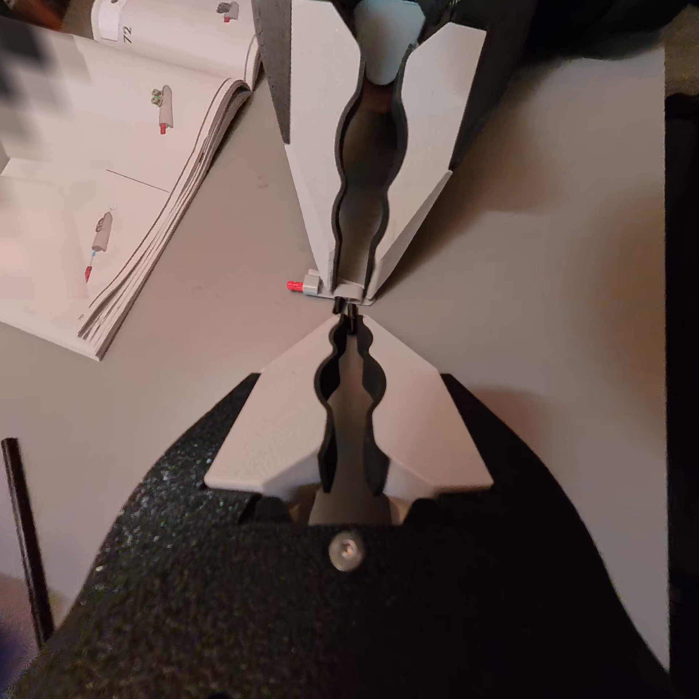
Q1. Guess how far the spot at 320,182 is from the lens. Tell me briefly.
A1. 12.1 centimetres, roughly.

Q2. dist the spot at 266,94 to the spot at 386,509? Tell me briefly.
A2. approx 26.2 centimetres

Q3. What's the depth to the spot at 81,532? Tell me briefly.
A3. Approximately 13.7 centimetres.

